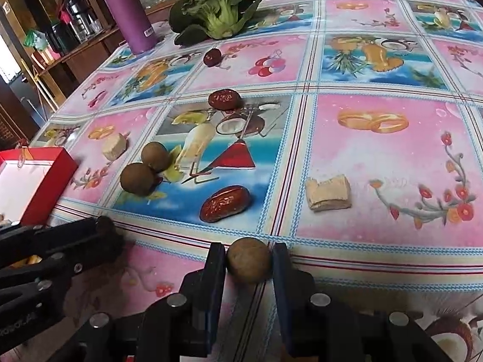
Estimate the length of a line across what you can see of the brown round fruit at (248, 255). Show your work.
Actual span ≈ 2.2 cm
Edge pixels: (247, 237), (251, 283)
Span in the image = √((251 - 247)² + (283 - 237)²) = 46 px
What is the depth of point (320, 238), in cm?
13.1
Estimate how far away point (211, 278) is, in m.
0.092
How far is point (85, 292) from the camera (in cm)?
14.4
